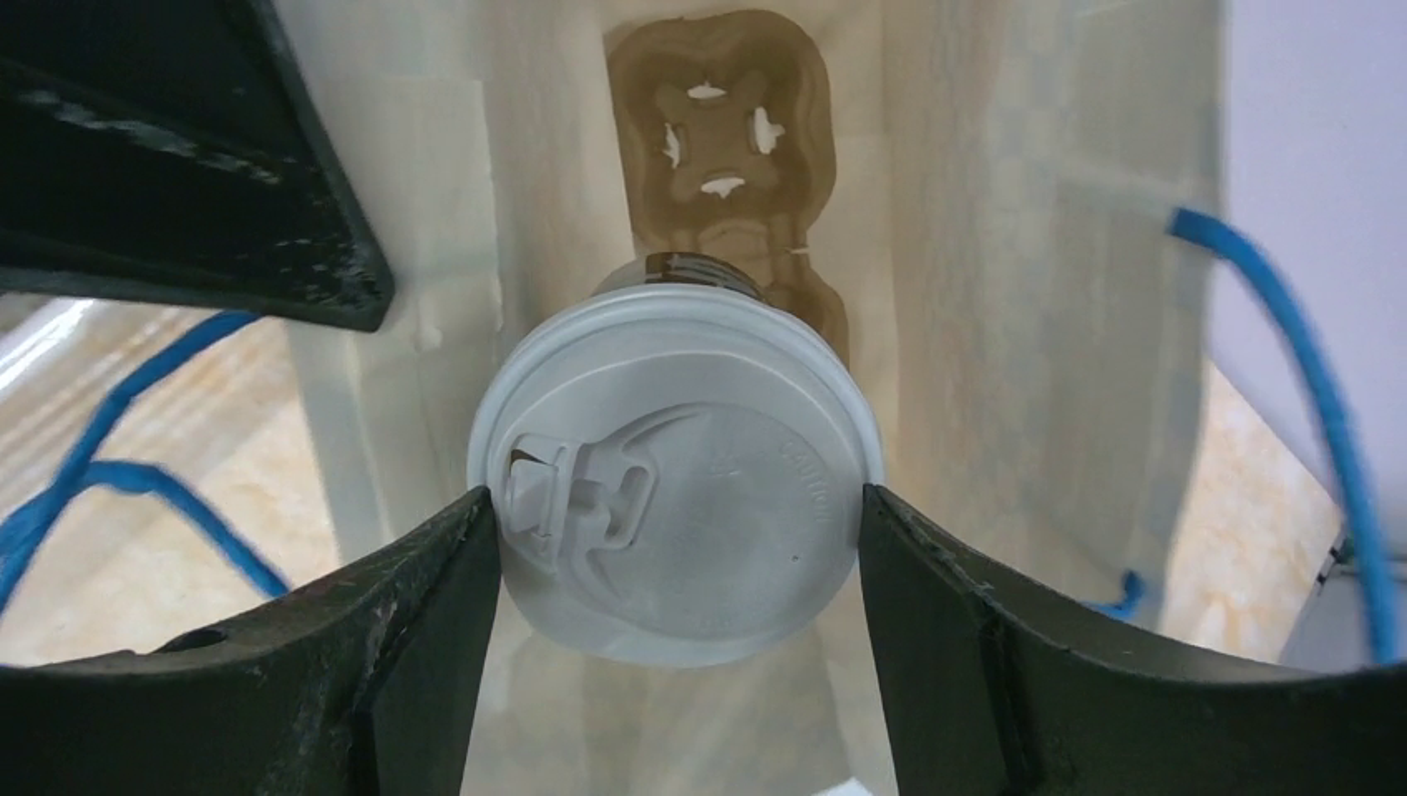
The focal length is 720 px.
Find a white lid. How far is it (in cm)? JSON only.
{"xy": [676, 455], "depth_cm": 13.5}
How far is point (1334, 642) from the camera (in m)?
0.63
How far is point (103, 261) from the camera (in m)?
0.10
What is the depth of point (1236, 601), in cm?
58.7
